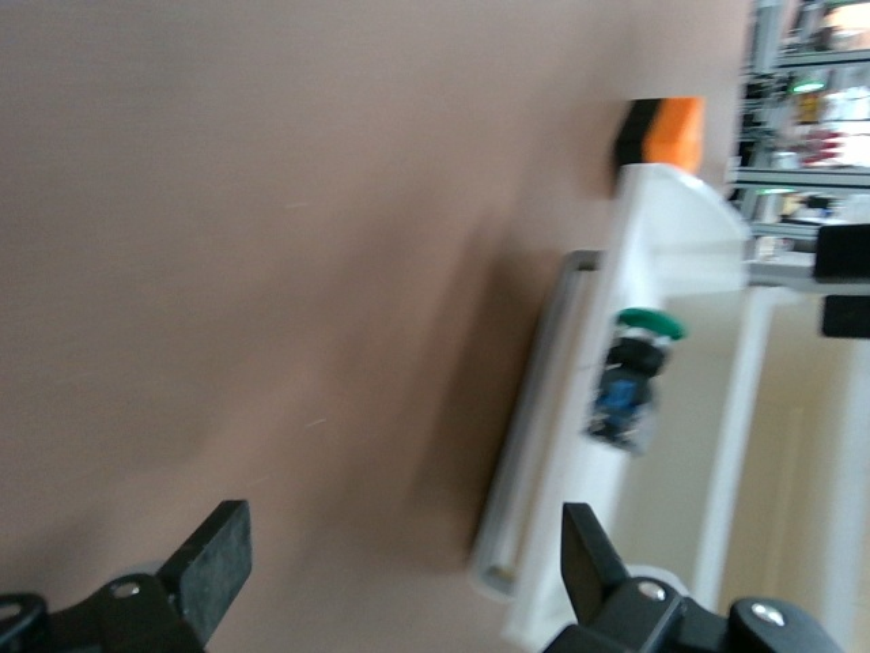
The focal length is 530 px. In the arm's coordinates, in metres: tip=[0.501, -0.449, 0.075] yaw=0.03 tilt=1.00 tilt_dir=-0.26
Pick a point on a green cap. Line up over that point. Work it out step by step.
Green cap: pixel (659, 323)
Spot straight below the gripper: (244, 457)
Error right in the image: about 0.194 m
Error up in the image: about 0.020 m
Image right, in the arm's axes = (cos(yaw), sin(yaw)) = (cos(0.03), sin(0.03)) = (1.000, 0.030)
Image up, in the arm's axes = (-sin(yaw), cos(yaw)) = (-0.030, 1.000)
Move = error right * image right + error up * image up = 0.194 * (1.000, 0.030) + 0.020 * (-0.030, 1.000) = (0.193, 0.026) m
Goal = tip + move = (0.501, -0.449) + (0.193, 0.026) = (0.694, -0.423) m
Distance to move = sqrt(0.193^2 + 0.026^2) = 0.195 m
Lined up to begin with (within 0.02 m)? 0.195 >= 0.02, so no
